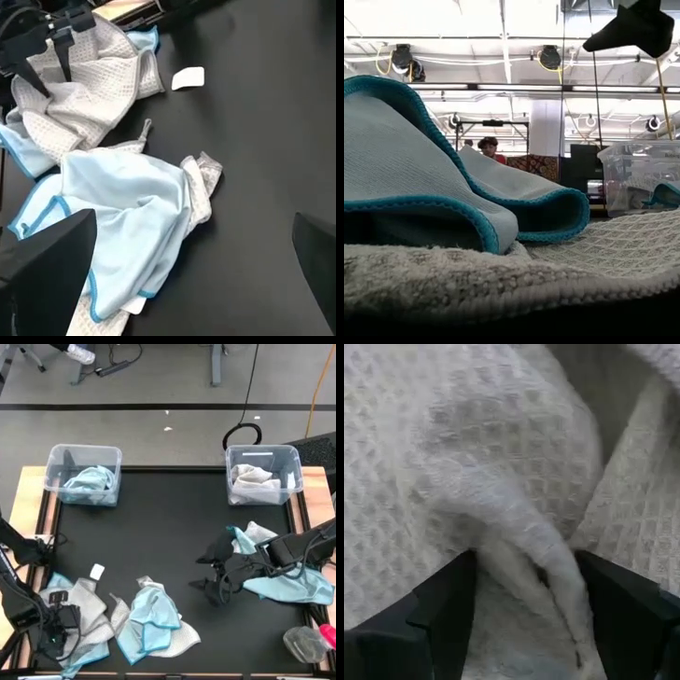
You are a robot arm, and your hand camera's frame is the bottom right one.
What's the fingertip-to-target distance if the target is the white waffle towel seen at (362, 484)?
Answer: About 6.5 centimetres
